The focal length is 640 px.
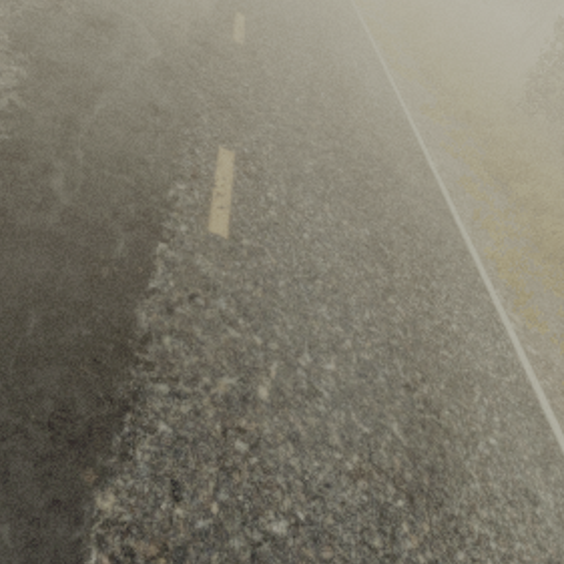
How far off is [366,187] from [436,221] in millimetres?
1193

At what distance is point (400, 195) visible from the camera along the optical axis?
27.3 ft

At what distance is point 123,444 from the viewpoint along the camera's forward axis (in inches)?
147

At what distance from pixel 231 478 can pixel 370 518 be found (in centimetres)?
92

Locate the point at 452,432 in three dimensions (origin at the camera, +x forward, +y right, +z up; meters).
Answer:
(5.23, 1.37, -1.14)

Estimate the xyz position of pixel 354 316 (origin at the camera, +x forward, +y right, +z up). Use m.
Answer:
(5.66, 0.65, -0.26)

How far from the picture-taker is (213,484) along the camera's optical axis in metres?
3.82

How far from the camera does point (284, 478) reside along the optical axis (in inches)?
161

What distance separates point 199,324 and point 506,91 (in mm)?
17076

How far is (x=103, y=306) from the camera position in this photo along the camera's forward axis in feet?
14.2

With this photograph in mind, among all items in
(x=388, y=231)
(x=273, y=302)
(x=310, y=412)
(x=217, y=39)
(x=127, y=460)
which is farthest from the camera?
(x=217, y=39)

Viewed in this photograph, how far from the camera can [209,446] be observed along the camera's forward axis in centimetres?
398

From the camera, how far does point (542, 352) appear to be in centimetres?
758

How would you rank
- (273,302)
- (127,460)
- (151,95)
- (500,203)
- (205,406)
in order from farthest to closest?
1. (500,203)
2. (151,95)
3. (273,302)
4. (205,406)
5. (127,460)

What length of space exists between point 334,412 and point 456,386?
1567 millimetres

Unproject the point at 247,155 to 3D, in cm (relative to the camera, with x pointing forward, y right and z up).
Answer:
(680, -34, 136)

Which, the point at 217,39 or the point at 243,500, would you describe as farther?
the point at 217,39

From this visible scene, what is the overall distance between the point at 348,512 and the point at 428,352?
2103 millimetres

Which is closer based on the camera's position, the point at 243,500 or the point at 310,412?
the point at 243,500

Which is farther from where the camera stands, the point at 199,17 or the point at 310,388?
the point at 199,17

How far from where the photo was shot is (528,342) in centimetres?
755

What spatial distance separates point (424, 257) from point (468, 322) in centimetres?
95

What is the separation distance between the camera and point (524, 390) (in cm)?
639
